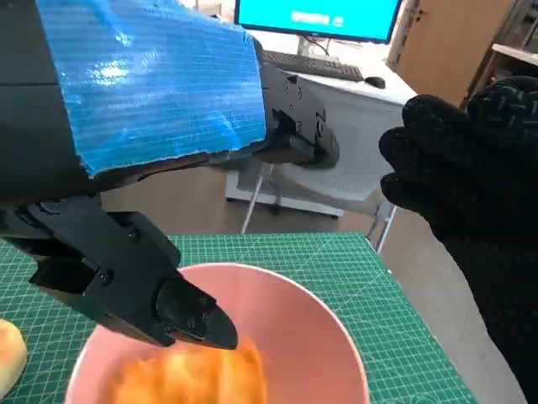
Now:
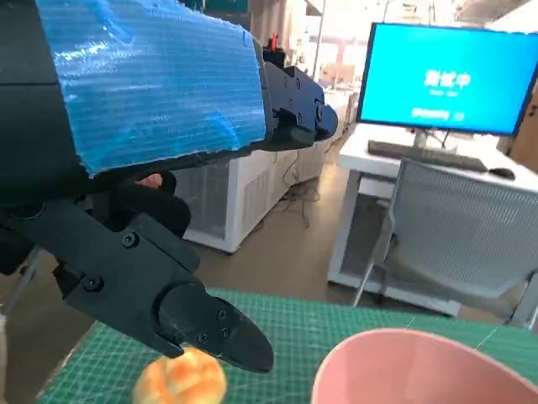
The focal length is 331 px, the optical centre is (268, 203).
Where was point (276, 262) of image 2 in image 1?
[173, 184]
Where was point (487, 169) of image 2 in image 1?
[363, 78]
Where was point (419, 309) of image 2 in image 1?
[310, 215]
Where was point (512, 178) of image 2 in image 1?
[382, 86]
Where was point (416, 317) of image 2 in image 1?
[261, 238]
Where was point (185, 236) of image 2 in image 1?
hidden
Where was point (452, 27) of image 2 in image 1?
out of view
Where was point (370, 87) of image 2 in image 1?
out of view
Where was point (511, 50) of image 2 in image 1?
out of view
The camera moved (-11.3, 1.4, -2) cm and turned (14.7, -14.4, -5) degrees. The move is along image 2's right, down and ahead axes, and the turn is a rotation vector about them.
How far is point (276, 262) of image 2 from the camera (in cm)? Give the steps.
In image 1: (173, 184)
Lens distortion: small
With the camera's turn undone = (173, 184) rotated by (-14.7, 14.4, 5) degrees = (256, 265)
Disparity in x = 256 - 276 = -20 px
Pixels from centre = 256 - 268 = -12 px
Depth = (focal length × move right - pixels from centre × move ahead) / disparity = (331 × (-11.3) - (-12) × (-2)) / (-20) = (-3740.3 - 24) / (-20) = -3764.3 / (-20) = 188.2 cm
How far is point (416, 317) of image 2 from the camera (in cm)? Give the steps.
In image 1: (261, 238)
Lens distortion: small
With the camera's turn undone = (261, 238) rotated by (-14.7, 14.4, 5) degrees = (341, 334)
Disparity in x = 341 - 416 = -75 px
Pixels from centre = 341 - 268 = 73 px
Depth = (focal length × move right - pixels from centre × move ahead) / disparity = (331 × (-11.3) - 73 × (-2)) / (-75) = (-3740.3 - (-146)) / (-75) = -3594.3 / (-75) = 47.9 cm
